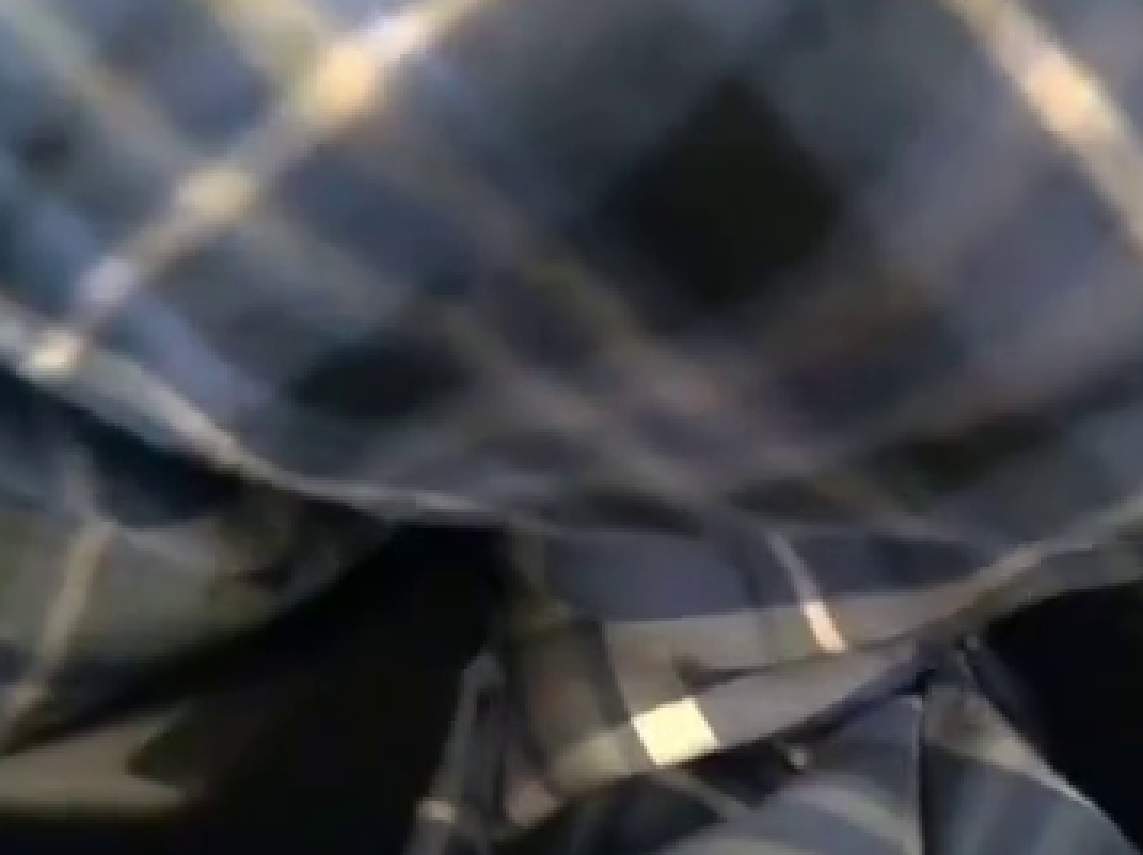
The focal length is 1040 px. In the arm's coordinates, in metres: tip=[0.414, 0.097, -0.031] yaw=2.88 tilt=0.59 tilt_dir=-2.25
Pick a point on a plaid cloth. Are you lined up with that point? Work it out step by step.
Plaid cloth: at (904, 235)
Spot straight below the gripper: (726, 606)
Error right in the image: about -0.008 m, after correcting for the viewing angle (in raw pixels, the point is right of the landing spot)
Error up in the image: about 0.022 m
Image right, in the arm's axes = (cos(yaw), sin(yaw)) = (cos(2.88), sin(2.88)) = (-0.966, 0.259)
Image up, in the arm's axes = (-sin(yaw), cos(yaw)) = (-0.259, -0.966)
Move = error right * image right + error up * image up = -0.008 * (-0.966, 0.259) + 0.022 * (-0.259, -0.966) = (0.002, -0.023) m
New position = tip + move = (0.414, 0.097) + (0.002, -0.023) = (0.416, 0.074) m
Distance to move = sqrt(0.002^2 + (-0.023)^2) = 0.023 m
Lined up (within 0.02 m)? 0.023 >= 0.02, so no
